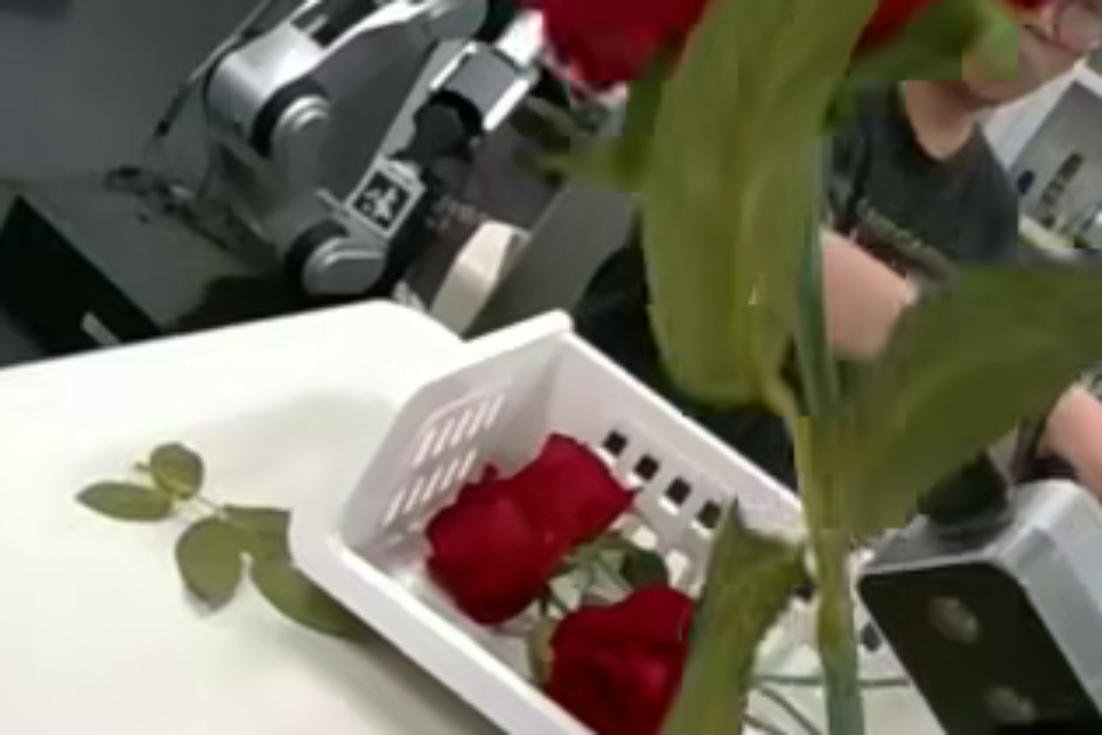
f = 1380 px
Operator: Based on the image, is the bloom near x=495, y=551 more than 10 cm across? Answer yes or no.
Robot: No
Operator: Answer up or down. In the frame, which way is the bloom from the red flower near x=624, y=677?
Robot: Up
